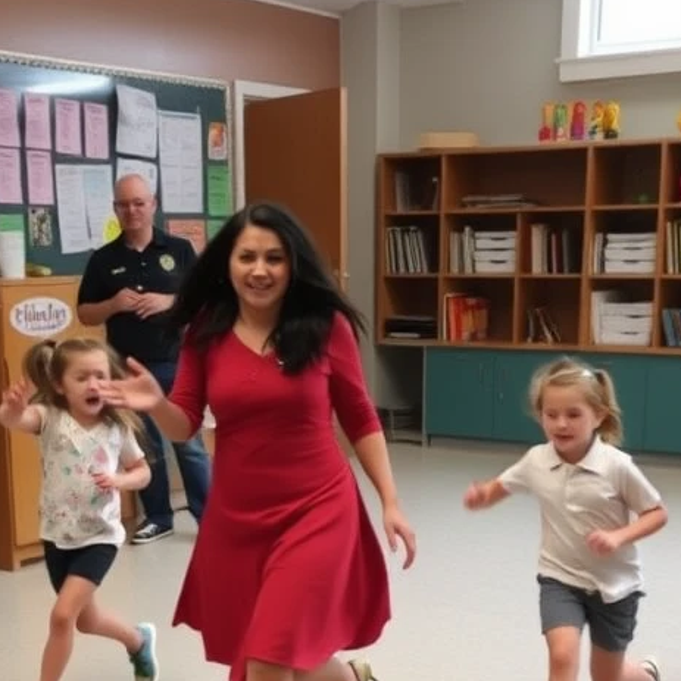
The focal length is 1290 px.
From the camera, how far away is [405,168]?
8471 millimetres

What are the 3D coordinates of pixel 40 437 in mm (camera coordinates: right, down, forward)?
(-829, 267, 3527)

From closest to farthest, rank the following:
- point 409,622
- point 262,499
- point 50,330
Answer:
point 262,499, point 409,622, point 50,330

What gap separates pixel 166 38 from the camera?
7126 millimetres

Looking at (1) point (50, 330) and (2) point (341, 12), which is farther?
(2) point (341, 12)

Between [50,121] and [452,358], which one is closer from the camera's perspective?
[50,121]

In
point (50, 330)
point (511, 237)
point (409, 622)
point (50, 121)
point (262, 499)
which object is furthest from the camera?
point (511, 237)

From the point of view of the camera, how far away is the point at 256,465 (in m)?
2.61

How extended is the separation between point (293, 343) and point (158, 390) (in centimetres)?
29

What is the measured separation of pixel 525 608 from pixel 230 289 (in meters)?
2.31

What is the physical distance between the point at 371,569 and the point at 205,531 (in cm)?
36

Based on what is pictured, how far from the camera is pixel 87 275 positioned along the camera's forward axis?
5451mm

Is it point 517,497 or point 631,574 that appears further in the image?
point 517,497

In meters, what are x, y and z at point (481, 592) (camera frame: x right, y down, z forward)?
(0.52, 0.93, 4.77)

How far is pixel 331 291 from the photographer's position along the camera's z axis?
268 cm

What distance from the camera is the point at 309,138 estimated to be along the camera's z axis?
7.13 metres

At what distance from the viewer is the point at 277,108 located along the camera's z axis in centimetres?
732

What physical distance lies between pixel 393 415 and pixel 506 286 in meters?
1.13

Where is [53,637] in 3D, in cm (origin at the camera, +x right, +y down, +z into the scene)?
(-75, 78, 329)

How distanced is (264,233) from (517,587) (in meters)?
2.62

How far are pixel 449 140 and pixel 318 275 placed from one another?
5582 millimetres

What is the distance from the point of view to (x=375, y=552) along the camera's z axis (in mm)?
2714

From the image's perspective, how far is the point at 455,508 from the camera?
6.28 m
